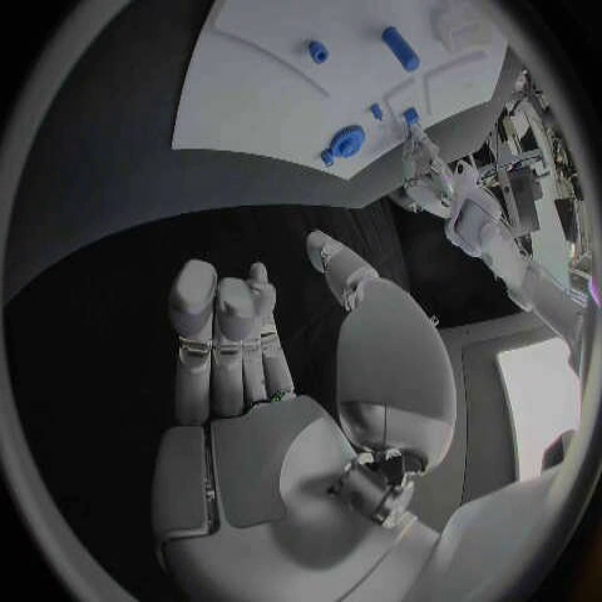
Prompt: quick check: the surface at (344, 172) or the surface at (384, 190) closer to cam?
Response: surface at (344, 172)

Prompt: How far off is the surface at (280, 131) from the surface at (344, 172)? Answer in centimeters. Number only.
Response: 23.7

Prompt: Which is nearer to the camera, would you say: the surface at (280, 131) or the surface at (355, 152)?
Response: surface at (280, 131)

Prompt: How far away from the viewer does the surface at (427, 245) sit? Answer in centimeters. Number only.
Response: 200.3

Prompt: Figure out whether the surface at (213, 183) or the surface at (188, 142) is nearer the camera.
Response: surface at (188, 142)

